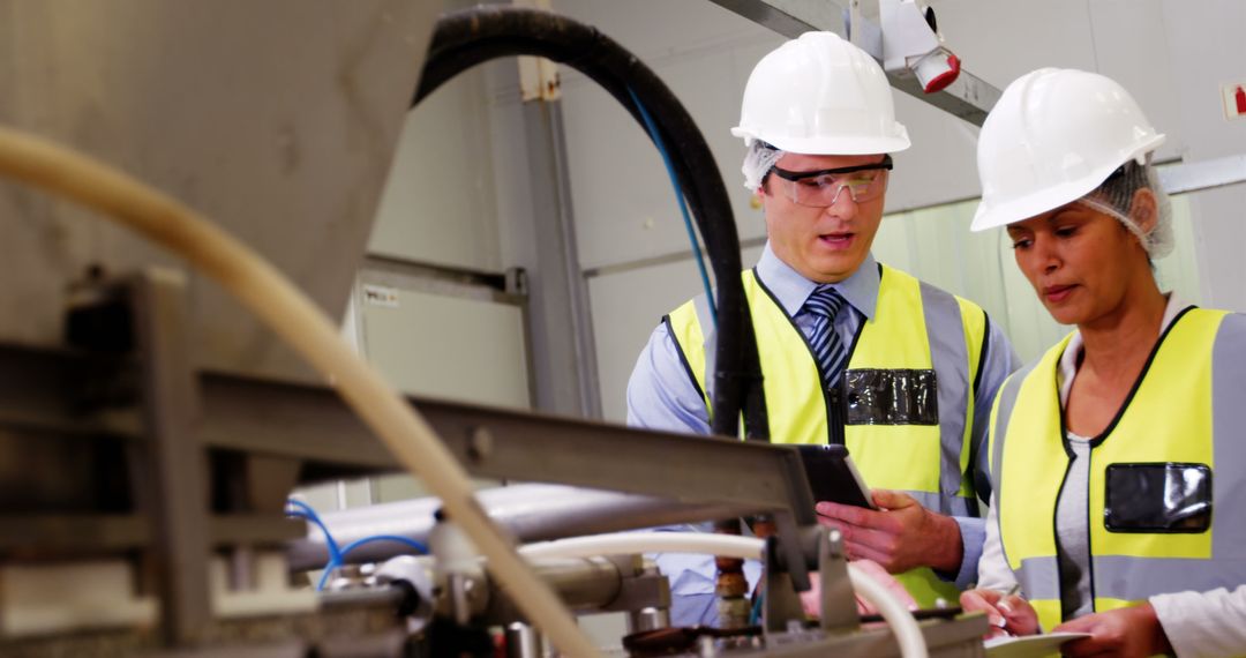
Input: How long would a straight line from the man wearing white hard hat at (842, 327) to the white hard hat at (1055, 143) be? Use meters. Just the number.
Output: 0.46
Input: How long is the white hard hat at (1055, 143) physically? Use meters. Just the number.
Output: 0.29
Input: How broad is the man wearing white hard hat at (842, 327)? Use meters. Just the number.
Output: 0.53
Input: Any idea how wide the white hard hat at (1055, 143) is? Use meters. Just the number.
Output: 0.19
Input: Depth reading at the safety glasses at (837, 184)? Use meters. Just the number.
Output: 3.22
